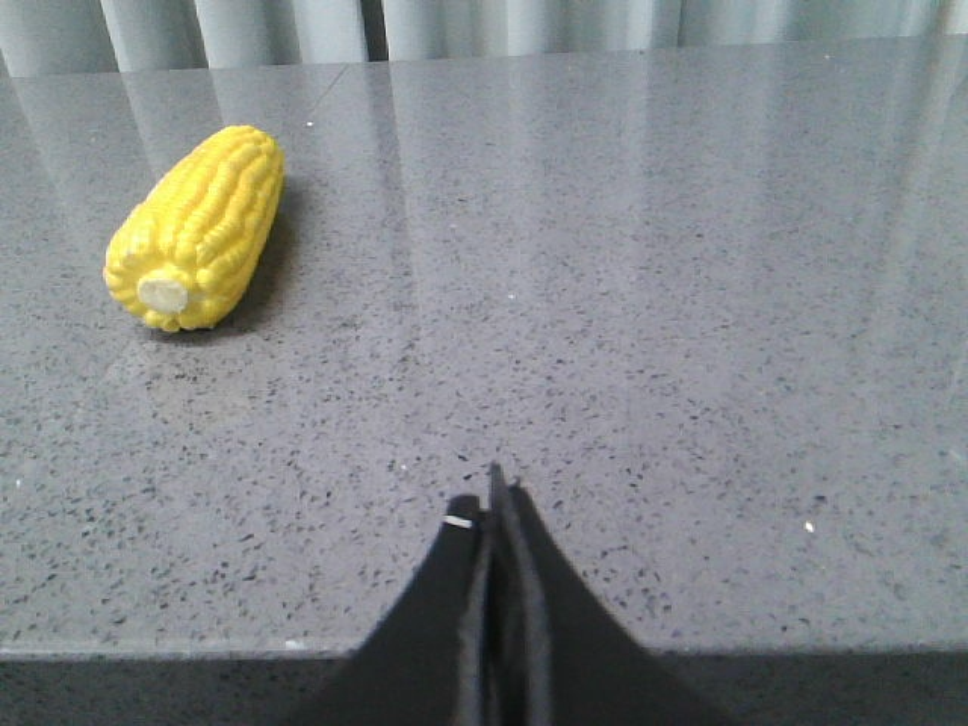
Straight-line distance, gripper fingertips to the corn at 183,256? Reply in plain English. The Euclidean distance from the gripper fingertips to the corn at 183,256 is 19.6 cm.
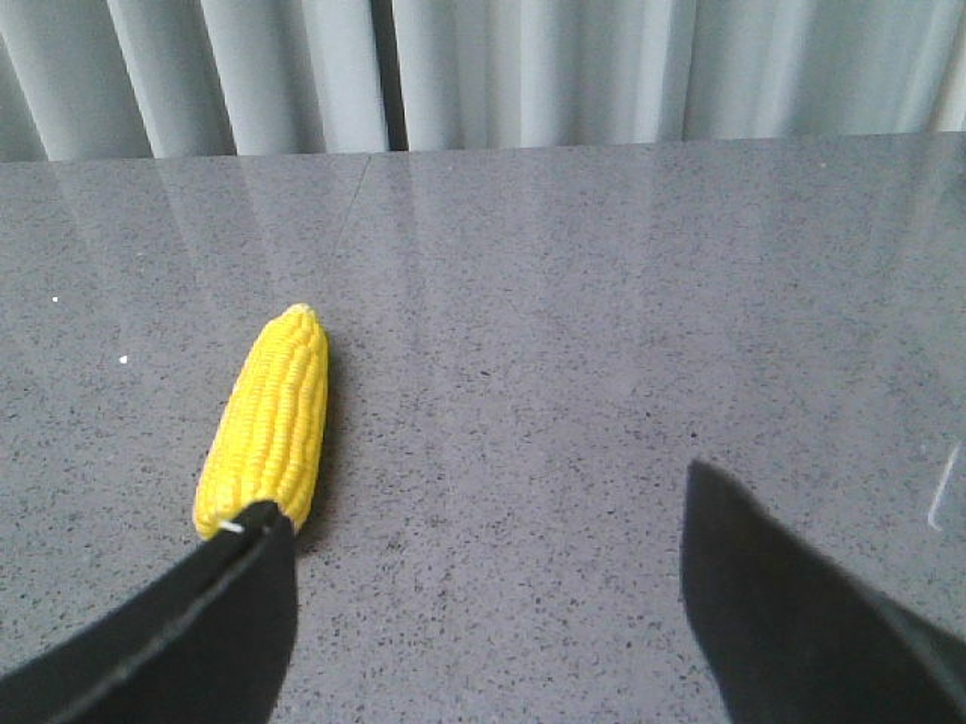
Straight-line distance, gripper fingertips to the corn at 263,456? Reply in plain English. The Euclidean distance from the gripper fingertips to the corn at 263,456 is 24.1 cm.
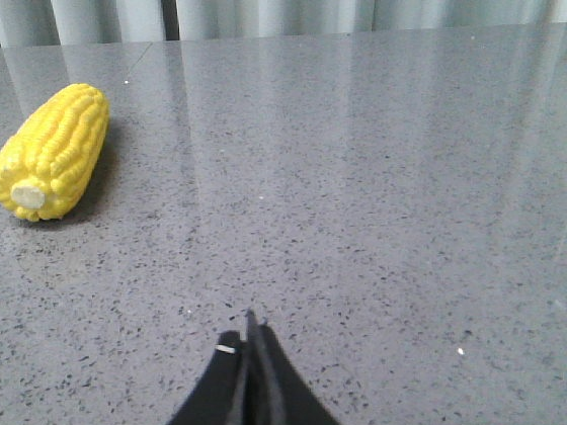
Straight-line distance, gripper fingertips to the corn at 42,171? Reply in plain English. The Euclidean distance from the gripper fingertips to the corn at 42,171 is 19.7 cm.
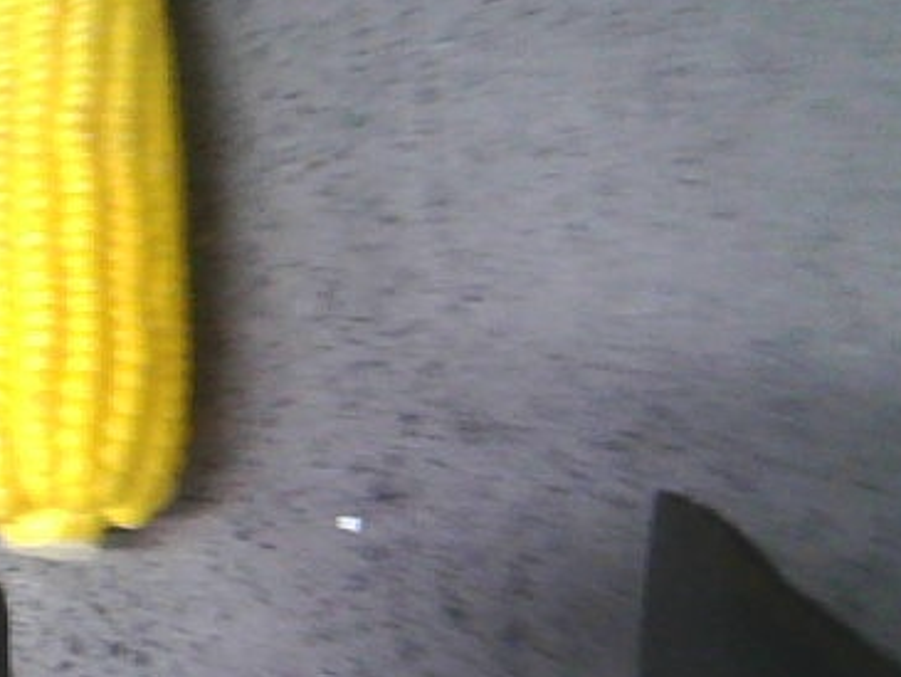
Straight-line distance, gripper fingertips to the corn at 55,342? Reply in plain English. The Euclidean distance from the gripper fingertips to the corn at 55,342 is 12.2 cm.
